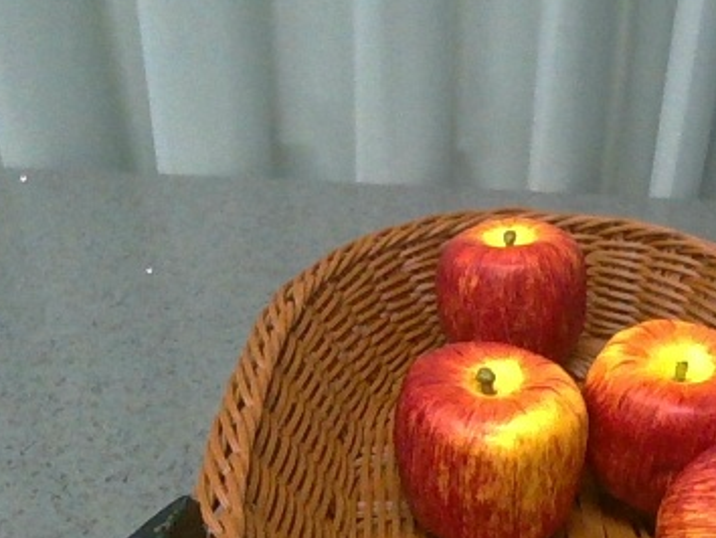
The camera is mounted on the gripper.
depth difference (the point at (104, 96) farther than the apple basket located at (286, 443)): 44 cm
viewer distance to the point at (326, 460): 31 cm
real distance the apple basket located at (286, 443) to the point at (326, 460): 3 cm
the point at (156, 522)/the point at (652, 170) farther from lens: The point at (652, 170)
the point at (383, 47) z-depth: 63 cm
